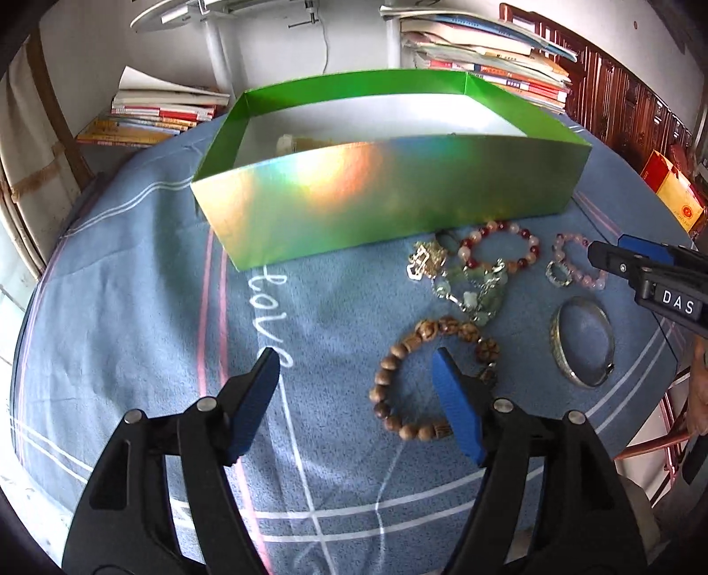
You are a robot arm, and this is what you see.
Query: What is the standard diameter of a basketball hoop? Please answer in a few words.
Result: 18 inches (about 46 cm)
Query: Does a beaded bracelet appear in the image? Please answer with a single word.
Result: Yes
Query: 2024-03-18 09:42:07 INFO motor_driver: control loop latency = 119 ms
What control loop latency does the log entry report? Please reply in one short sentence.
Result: The reported control loop latency is 119 ms.
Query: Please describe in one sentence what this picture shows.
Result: A robotic or hand-held gripper is positioned over a table with a blue cloth, on which several bracelets lie in front of a shiny green open box, with stacks of books and papers behind it.
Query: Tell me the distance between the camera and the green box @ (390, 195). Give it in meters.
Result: 0.146 m
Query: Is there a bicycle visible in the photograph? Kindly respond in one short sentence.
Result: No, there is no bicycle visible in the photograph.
